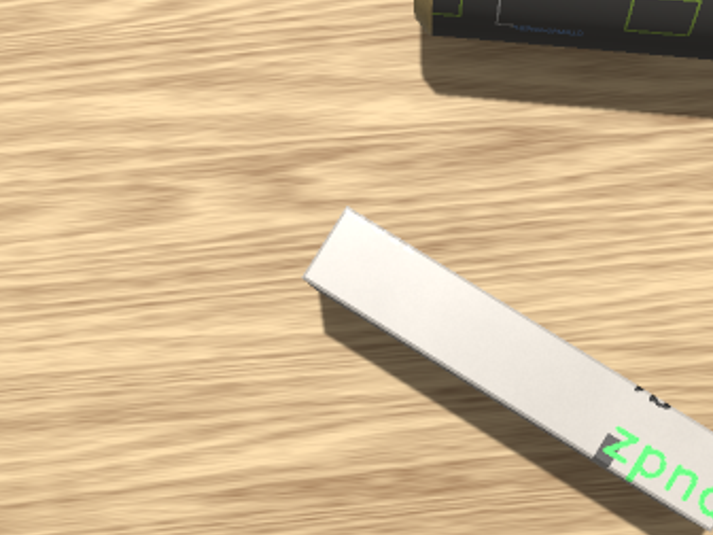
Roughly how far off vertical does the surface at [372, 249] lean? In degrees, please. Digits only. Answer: 90
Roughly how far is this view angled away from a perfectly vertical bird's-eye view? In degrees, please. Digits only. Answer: 8
